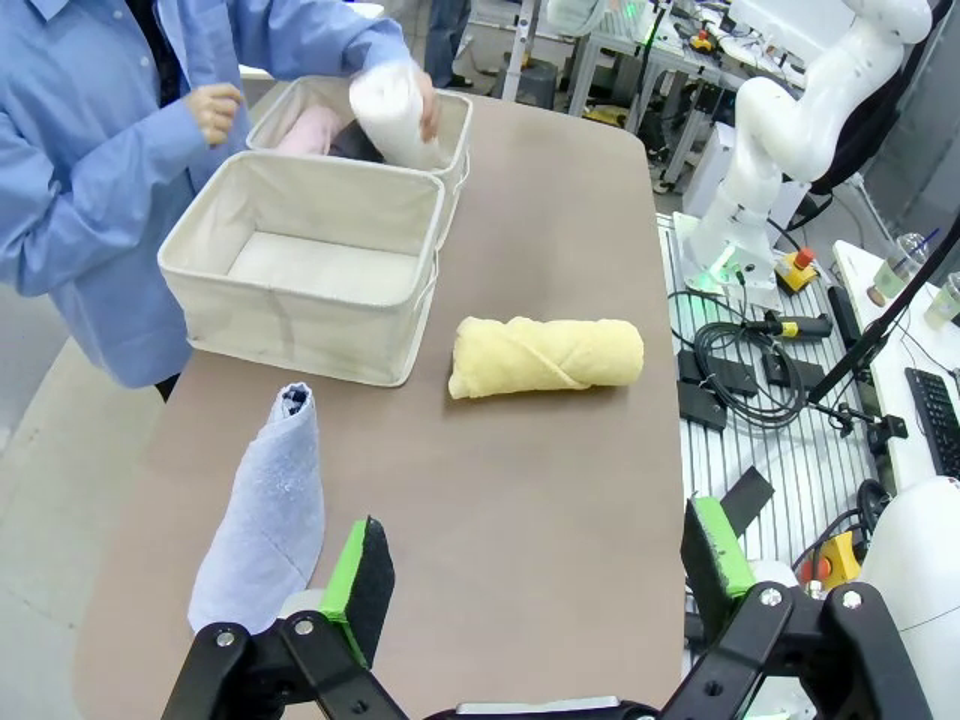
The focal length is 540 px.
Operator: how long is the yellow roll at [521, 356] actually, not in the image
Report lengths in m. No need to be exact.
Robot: Around 0.22 m long.
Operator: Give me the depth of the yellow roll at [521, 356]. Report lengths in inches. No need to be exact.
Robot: 23 in from the camera.
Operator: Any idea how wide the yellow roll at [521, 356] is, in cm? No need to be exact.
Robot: My estimate is 7 cm.
